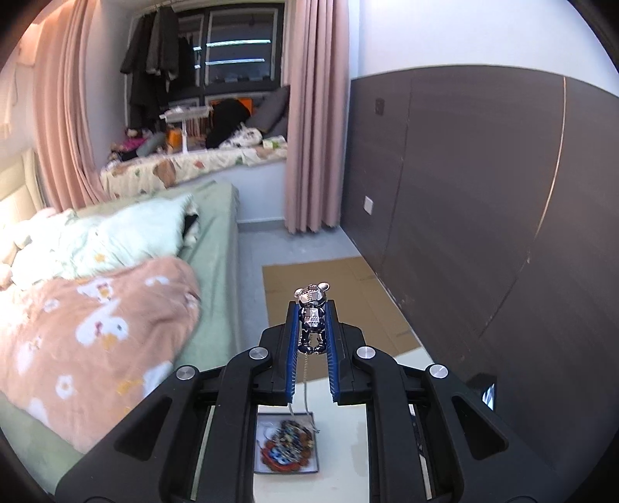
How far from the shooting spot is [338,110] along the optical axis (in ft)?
4.608

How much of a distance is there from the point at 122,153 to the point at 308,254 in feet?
6.313

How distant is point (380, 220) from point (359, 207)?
0.276 meters

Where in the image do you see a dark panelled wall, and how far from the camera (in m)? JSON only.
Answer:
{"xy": [484, 192], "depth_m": 0.631}

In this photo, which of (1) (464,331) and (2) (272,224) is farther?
(2) (272,224)

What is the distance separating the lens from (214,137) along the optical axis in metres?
1.600

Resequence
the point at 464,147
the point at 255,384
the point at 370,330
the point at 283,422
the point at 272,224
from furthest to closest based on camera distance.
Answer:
the point at 272,224, the point at 370,330, the point at 464,147, the point at 283,422, the point at 255,384

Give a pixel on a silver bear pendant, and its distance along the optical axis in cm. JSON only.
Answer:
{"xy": [312, 310], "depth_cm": 11.4}

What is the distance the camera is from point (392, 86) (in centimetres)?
98.9

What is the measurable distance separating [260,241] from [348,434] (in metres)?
1.541

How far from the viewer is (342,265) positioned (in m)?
1.551

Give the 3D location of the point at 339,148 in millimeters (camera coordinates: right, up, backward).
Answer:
(206, 695, -1560)

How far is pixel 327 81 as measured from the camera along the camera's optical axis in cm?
127.2

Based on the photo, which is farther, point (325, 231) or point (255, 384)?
point (325, 231)

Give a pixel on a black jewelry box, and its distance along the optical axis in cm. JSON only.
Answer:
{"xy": [286, 445], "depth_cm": 29.9}

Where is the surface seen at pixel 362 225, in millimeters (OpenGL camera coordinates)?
(359, 151, -1582)

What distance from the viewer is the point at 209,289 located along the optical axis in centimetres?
67.5

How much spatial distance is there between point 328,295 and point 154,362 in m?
1.018

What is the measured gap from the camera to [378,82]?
110.0cm

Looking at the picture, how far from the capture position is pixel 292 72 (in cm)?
121.3

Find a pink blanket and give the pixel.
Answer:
(93,340)
